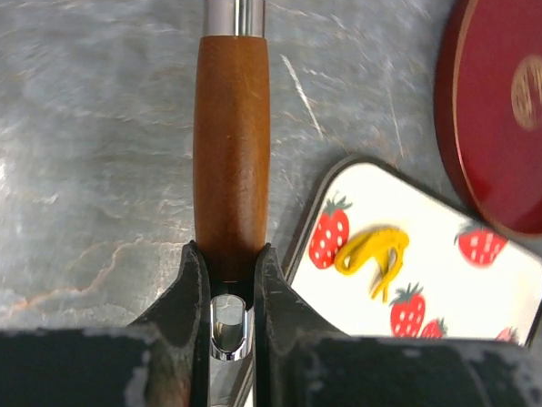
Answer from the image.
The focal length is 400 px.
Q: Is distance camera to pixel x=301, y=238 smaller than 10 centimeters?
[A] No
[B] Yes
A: A
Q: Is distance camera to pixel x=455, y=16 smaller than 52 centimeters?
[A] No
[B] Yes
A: B
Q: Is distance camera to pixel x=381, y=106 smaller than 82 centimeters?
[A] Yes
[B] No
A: A
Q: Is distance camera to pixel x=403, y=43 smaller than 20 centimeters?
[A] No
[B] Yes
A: A
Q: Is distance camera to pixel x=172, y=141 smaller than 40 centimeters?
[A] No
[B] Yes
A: B
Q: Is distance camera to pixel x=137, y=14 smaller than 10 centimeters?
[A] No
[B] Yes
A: A
